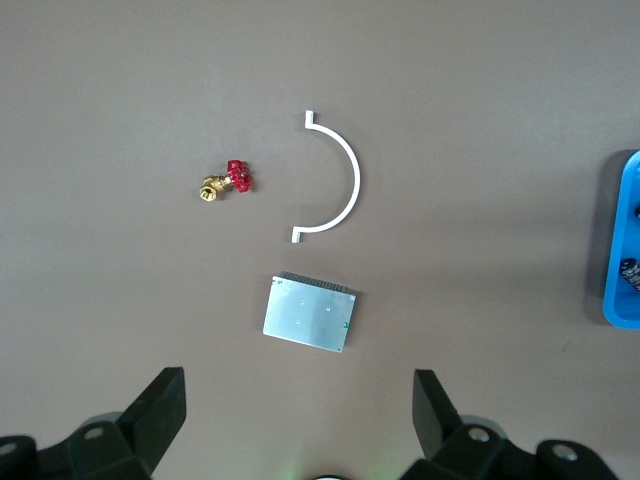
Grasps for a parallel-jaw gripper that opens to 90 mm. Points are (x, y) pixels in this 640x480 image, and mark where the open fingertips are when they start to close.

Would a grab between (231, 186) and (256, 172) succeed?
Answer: Yes

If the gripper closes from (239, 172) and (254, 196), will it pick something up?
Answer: No

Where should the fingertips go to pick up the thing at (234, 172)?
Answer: [[228, 182], [257, 173]]

